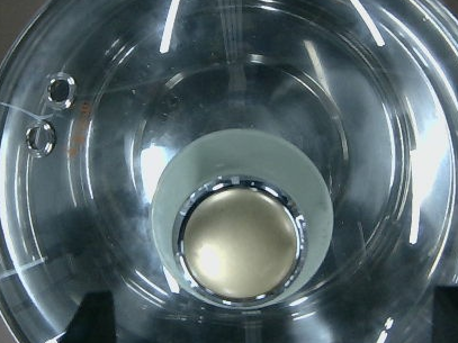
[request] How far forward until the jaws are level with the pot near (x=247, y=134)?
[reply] Approximately 0.037 metres
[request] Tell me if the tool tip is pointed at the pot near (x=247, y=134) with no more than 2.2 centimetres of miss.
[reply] No
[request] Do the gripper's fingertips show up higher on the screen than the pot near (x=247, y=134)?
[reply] No
